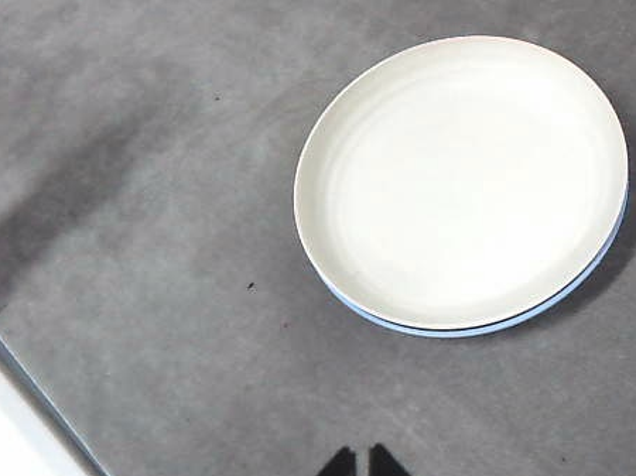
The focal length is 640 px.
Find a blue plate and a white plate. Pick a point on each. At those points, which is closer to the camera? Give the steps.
Blue plate: pixel (461, 332), depth ≈ 36.6 cm
White plate: pixel (464, 181), depth ≈ 41.6 cm
Depths: 36.6 < 41.6
Closer to the camera: blue plate
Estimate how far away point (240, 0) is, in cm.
56.7
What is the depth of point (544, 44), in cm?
45.8
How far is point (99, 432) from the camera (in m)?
0.426
